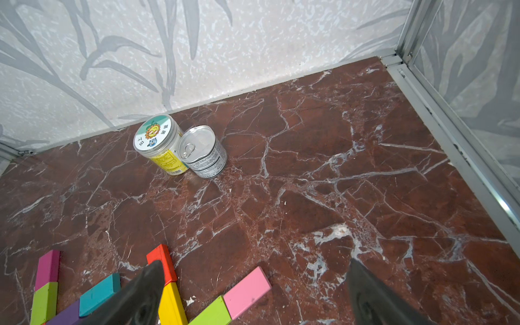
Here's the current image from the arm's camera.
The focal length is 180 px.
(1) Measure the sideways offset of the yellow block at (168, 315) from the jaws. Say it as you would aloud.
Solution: Left twelve centimetres
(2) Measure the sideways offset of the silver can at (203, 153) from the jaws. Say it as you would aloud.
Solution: Left nine centimetres
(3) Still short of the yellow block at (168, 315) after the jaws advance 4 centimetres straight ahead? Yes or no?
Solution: Yes
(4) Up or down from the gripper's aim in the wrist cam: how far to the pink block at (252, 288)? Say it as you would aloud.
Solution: Down sixteen centimetres
